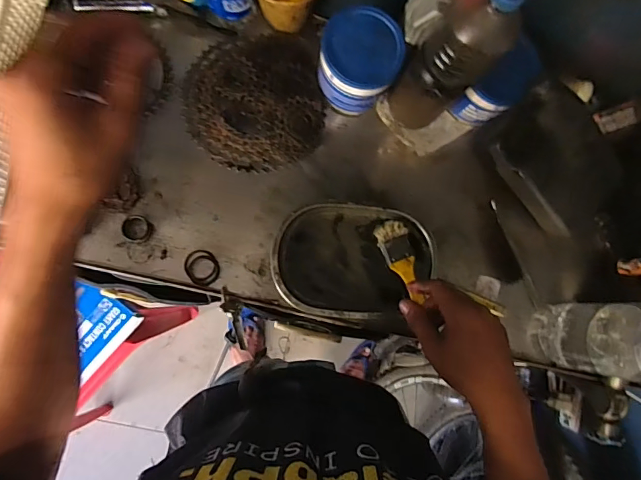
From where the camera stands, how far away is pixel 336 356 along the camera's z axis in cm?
136.1

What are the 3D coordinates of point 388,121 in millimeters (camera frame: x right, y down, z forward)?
(101, -171, 635)

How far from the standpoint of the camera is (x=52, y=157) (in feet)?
0.940

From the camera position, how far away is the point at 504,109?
57.2 cm

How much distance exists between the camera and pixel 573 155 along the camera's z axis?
54.8cm

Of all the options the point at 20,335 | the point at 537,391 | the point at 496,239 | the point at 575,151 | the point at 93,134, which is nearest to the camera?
the point at 93,134

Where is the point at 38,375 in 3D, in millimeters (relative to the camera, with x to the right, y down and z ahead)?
(-206, 101, 326)

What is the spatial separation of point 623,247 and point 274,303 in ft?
1.655

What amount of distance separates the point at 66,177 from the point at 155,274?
30.8cm

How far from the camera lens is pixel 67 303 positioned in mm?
336

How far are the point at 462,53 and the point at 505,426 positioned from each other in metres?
0.363

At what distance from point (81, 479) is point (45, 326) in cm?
127.9

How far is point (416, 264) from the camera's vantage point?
1.936 ft

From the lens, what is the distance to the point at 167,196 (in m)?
0.595

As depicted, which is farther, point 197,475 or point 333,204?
point 333,204

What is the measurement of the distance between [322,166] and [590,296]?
1.431 feet

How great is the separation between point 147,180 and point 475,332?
18.00 inches

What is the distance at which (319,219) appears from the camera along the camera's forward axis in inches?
23.11

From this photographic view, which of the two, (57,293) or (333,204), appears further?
(333,204)

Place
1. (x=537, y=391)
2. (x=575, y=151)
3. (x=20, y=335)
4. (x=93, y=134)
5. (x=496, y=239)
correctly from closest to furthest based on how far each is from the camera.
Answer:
(x=93, y=134)
(x=20, y=335)
(x=575, y=151)
(x=496, y=239)
(x=537, y=391)

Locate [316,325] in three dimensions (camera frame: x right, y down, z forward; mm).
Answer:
(-6, 175, 870)

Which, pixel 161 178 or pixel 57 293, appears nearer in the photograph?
pixel 57 293

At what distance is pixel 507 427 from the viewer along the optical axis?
1.252 feet
